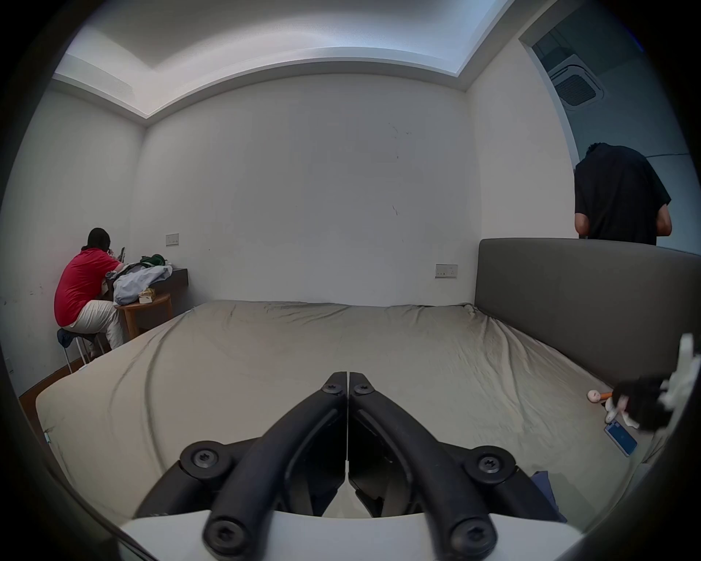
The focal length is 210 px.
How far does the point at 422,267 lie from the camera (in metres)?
1.378

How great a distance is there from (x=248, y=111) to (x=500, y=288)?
7.332 ft

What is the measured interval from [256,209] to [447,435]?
1.550 meters

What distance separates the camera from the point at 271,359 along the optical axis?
2.238 feet

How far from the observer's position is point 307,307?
51.51 inches

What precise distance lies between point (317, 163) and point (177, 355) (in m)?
1.354

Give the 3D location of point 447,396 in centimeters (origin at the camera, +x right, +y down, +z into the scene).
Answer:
(27.5, 32.6, 49.6)

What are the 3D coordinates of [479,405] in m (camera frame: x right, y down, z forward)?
(0.352, 0.339, 0.434)

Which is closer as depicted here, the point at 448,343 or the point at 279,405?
the point at 279,405

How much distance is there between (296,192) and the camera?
4.229 feet

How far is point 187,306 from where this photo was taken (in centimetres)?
141.0

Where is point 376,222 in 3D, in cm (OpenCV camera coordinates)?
(16.6, -38.7, 132.8)

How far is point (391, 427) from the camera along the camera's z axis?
0.060 meters

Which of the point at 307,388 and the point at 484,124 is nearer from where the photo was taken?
the point at 307,388

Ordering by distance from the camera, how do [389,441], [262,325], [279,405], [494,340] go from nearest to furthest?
[389,441]
[279,405]
[494,340]
[262,325]

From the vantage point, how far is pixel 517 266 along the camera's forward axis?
2.966 ft

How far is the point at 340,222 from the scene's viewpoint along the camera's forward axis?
4.351 feet

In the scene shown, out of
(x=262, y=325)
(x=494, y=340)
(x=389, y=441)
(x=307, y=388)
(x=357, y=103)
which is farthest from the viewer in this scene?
(x=357, y=103)

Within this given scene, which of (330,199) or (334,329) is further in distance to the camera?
(330,199)

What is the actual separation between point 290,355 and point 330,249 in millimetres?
803

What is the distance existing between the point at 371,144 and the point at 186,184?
1514mm

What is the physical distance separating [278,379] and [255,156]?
146.4 cm

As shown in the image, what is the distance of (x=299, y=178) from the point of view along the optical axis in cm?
127.3
